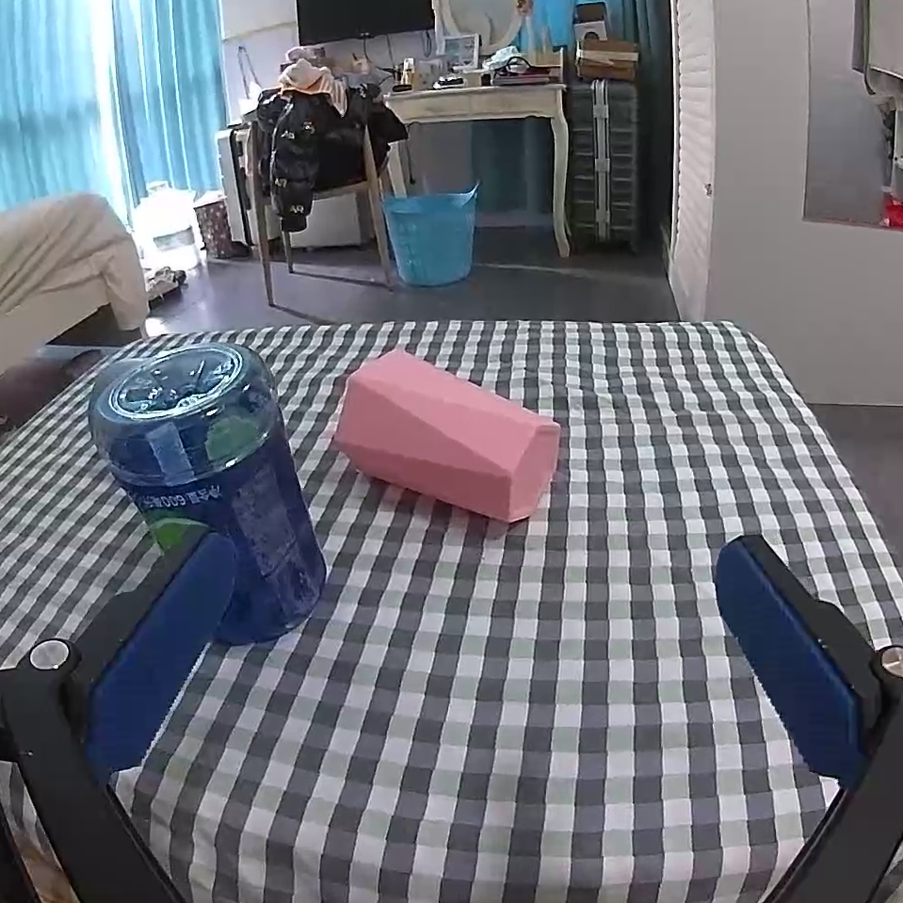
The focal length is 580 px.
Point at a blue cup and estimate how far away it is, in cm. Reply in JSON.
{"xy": [215, 478], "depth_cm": 17.5}
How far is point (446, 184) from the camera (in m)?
2.700
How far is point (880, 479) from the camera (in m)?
0.963
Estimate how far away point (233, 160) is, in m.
2.527
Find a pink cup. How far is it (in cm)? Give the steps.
Position in the image: (445, 436)
Endpoints: (342, 398), (553, 473)
Size in the image = √((553 − 342)² + (473 − 398)²) = 224 px
Physical size ≈ 10.8 cm
Distance = focal length × physical size / size in the image = 580 × 10.8 / 224 = 28.0 cm
